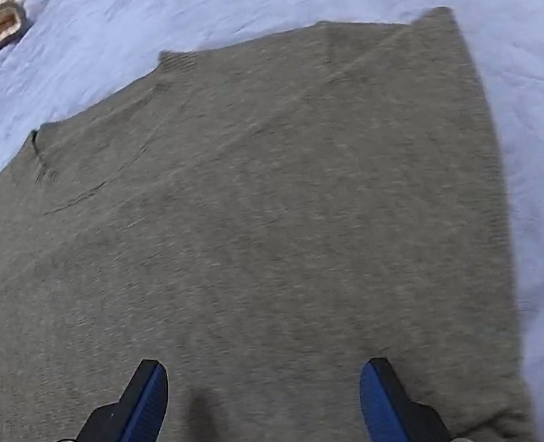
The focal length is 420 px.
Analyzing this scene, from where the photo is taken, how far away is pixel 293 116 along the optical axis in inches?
6.79

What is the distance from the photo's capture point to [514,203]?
12.1cm

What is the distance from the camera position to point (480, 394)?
95 mm

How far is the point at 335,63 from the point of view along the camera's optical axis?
177 millimetres

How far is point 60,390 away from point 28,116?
281 mm

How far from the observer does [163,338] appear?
14.8cm

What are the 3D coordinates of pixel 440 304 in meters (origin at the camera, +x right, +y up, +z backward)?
(0.050, -0.024, -0.114)

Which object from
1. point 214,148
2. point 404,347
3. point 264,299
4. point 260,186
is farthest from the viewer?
point 214,148

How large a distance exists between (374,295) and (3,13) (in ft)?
2.421

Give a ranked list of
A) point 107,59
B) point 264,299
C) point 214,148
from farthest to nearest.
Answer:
point 107,59, point 214,148, point 264,299

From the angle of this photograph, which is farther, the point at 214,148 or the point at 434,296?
the point at 214,148

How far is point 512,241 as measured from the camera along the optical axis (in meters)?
0.114

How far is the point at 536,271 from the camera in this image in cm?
10.8

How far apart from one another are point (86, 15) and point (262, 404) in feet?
1.539

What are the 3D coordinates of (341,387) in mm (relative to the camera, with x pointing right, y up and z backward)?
(21, -48, -114)

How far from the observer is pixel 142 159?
20.7 cm

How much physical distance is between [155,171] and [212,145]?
0.033 m

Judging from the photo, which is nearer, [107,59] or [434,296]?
[434,296]

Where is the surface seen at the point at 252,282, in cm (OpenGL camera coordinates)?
(-0.7, -2.1, -14.4)

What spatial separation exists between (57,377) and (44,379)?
0.43 inches

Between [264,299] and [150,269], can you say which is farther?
[150,269]

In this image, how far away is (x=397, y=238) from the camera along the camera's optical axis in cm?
12.9
